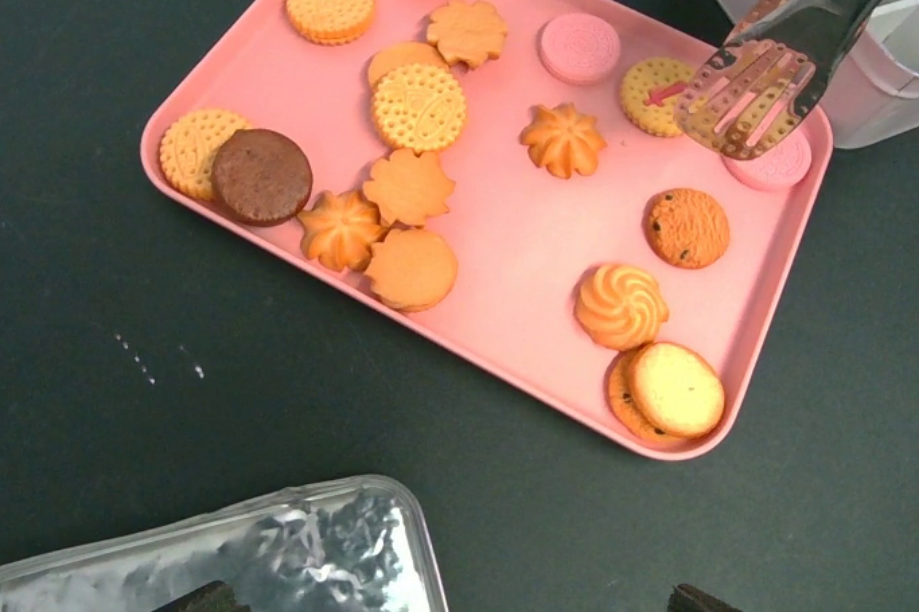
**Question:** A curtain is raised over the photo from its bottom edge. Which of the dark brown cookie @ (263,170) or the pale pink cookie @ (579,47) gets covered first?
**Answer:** the dark brown cookie

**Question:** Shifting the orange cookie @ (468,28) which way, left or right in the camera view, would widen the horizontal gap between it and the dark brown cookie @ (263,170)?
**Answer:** right

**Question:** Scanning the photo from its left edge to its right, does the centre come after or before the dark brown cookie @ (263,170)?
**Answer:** after

